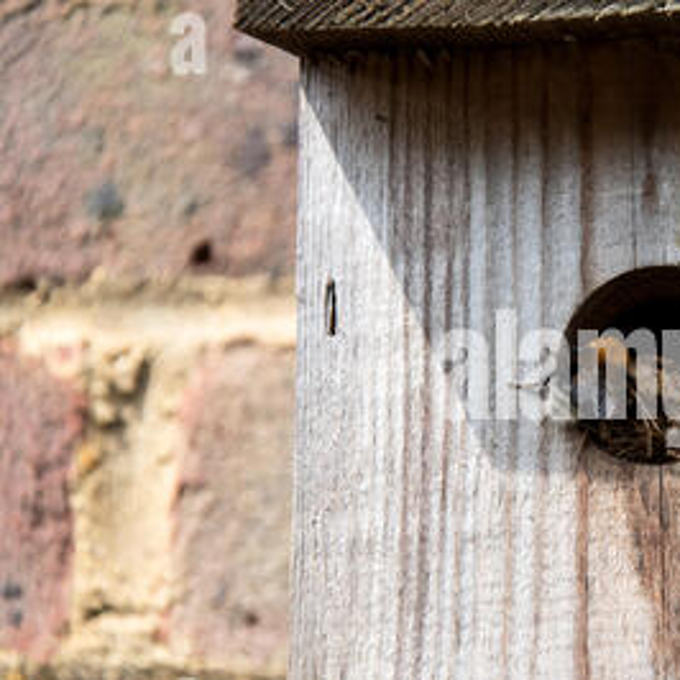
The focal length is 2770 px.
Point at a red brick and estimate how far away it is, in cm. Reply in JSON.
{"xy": [236, 507], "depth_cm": 54.5}
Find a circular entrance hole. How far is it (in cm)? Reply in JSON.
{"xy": [671, 366], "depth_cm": 46.9}
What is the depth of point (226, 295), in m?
0.548
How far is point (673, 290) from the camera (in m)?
0.463
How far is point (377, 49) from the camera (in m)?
0.466
